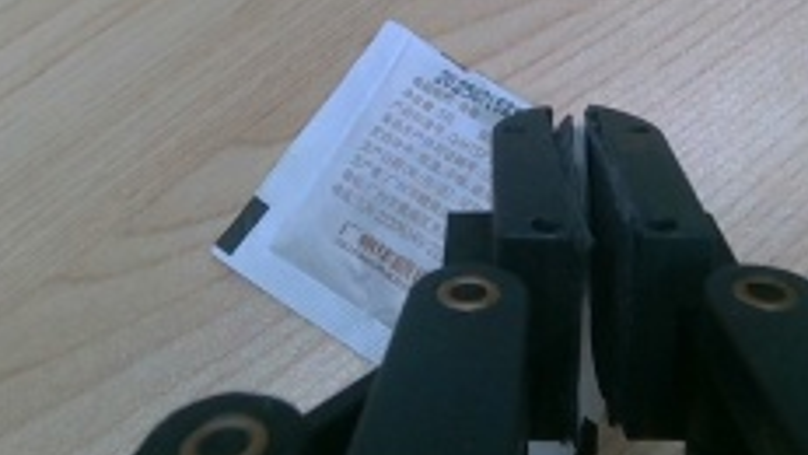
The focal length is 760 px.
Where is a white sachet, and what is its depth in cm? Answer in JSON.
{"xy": [386, 190], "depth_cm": 12.7}
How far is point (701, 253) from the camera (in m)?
0.075
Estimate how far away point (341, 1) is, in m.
0.144
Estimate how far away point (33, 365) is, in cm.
11.8
